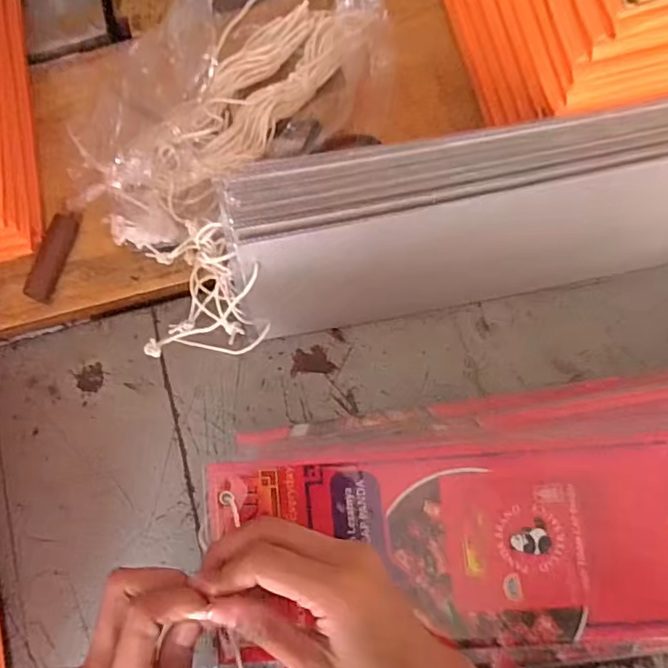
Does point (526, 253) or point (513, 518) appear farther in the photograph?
point (526, 253)

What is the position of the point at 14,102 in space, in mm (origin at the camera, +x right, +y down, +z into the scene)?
(-244, -174, 389)

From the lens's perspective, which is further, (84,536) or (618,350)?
(618,350)

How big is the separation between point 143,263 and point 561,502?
1.035ft

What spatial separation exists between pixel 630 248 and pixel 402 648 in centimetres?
33.4

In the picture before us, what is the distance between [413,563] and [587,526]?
0.311ft

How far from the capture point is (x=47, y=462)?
36.7 cm

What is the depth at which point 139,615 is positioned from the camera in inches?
8.45

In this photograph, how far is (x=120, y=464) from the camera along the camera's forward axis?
372 millimetres

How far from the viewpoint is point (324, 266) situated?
39.9 cm

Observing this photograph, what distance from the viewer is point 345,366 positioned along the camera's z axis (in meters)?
0.401

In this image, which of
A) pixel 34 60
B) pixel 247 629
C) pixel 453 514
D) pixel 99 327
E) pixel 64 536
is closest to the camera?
pixel 247 629

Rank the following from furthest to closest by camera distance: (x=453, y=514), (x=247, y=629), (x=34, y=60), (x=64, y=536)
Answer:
(x=34, y=60) → (x=64, y=536) → (x=453, y=514) → (x=247, y=629)

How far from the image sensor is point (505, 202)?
1.356 feet

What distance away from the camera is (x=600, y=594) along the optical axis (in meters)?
0.300

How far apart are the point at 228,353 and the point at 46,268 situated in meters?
0.150

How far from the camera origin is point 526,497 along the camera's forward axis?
309 mm

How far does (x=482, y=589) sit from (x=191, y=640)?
0.156 meters

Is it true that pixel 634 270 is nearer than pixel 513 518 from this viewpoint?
No

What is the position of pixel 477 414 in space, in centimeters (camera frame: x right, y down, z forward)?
(8.5, 5.2, 35.1)

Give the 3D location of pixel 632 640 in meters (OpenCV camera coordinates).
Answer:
(0.150, 0.160, 0.295)

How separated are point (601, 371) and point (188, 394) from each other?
0.952 feet

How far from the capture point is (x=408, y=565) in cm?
29.2
